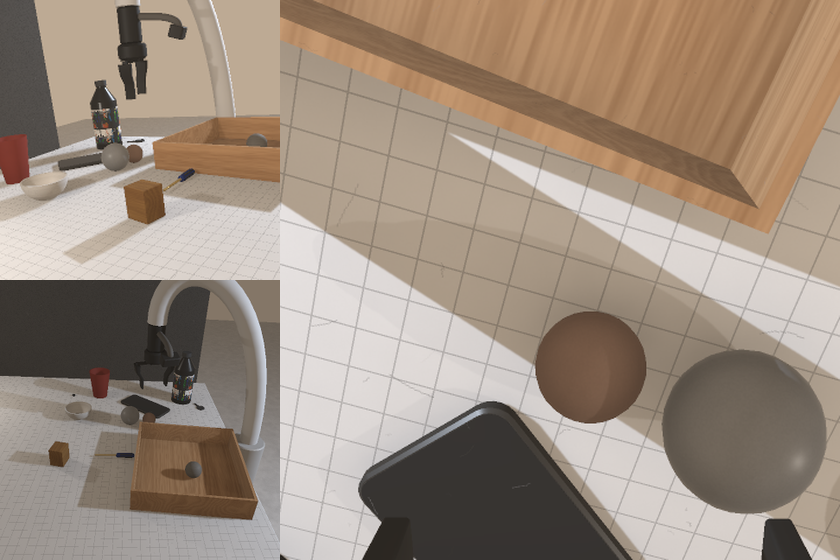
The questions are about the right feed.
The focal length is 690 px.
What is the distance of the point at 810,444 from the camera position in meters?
0.220

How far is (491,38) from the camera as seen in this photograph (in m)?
0.227

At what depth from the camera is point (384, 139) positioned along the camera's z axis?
0.245 metres

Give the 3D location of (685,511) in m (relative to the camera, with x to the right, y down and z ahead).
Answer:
(0.053, 0.098, 0.293)

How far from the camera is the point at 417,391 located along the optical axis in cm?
28.1

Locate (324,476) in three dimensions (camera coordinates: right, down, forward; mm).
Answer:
(-100, 84, 300)

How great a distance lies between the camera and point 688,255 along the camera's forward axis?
0.827 ft

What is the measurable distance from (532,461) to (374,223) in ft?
0.367

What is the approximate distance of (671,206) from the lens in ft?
0.807

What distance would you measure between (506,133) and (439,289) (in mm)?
65

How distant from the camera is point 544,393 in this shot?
0.792 feet

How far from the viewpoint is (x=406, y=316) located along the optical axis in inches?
10.61

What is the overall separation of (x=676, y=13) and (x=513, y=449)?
0.173m

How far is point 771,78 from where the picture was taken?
22.5 cm

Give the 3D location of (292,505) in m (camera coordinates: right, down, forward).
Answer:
(-0.116, 0.098, 0.307)
